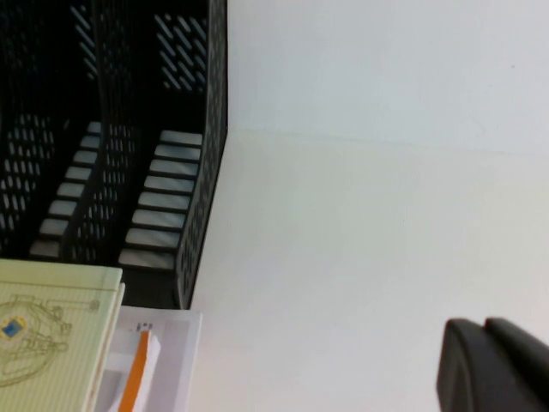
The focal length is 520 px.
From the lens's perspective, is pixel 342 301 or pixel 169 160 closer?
pixel 342 301

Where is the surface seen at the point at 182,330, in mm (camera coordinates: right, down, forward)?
(-67, 84, 386)

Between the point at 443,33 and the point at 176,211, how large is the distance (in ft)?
0.994

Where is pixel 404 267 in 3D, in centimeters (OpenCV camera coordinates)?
(12.3, 4.7, 48.9)

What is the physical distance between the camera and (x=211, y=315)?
447 millimetres

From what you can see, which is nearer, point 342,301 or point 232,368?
point 232,368

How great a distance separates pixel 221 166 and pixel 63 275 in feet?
0.884

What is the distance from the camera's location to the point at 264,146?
578 mm

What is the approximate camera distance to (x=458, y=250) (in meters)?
0.505

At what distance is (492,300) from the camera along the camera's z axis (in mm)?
472

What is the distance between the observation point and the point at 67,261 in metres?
0.367

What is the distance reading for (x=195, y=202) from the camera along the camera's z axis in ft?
1.332

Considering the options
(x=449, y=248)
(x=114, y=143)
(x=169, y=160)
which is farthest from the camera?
(x=169, y=160)

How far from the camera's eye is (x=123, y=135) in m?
0.481

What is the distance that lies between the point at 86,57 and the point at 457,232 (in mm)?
411

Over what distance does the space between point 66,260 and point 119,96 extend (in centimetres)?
16.4

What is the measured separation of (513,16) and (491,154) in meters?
0.165

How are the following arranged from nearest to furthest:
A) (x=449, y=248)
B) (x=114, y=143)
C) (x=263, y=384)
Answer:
(x=263, y=384), (x=114, y=143), (x=449, y=248)

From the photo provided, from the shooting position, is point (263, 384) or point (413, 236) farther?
point (413, 236)

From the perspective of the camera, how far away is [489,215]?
21.04 inches

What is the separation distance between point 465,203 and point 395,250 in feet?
0.335

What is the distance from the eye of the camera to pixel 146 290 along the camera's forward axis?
1.235 ft

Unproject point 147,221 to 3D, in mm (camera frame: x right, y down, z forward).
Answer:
(-121, 3, 502)
